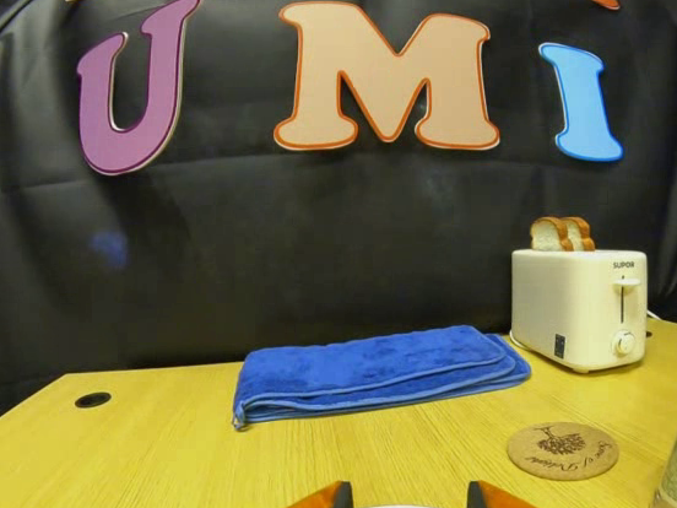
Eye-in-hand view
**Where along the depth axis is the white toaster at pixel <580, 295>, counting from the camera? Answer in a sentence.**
It's roughly 14.3in from the lens.

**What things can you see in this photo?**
A toaster with bread in it, a folded towel, a round coaster, a table, colourful letters on a dark backdrop, and parts of a gripper.

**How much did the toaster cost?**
Can't tell from the photo.

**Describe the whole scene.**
A light wooden table stands in front of a black backdrop decorated with large colourful letters. A folded blue towel lies near the back of the table, with a white toaster holding bread to its right and a round brown coaster in front of the toaster. Orange and black gripper tips show at the bottom edge.

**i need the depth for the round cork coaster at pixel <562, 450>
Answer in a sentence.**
I'd say 8.5in.

